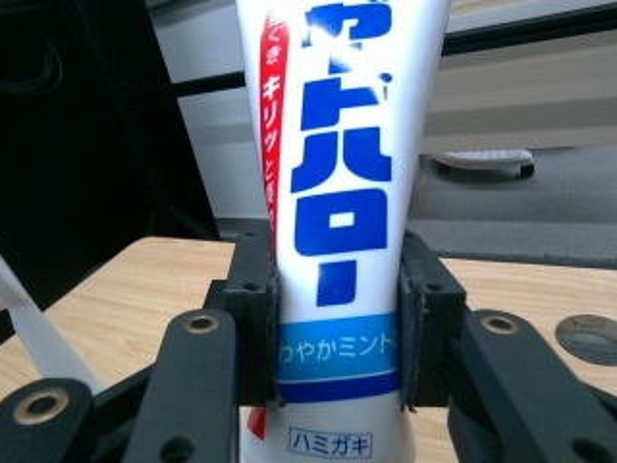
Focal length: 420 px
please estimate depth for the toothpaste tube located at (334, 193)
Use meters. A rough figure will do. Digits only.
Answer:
0.08
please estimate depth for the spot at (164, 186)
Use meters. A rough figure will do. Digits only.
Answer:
1.50
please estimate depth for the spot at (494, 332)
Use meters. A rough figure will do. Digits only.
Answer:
0.07
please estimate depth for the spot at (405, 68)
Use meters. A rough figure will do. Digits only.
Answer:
0.09
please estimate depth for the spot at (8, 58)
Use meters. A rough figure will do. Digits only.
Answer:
1.08
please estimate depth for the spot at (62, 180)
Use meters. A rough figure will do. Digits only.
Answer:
1.23
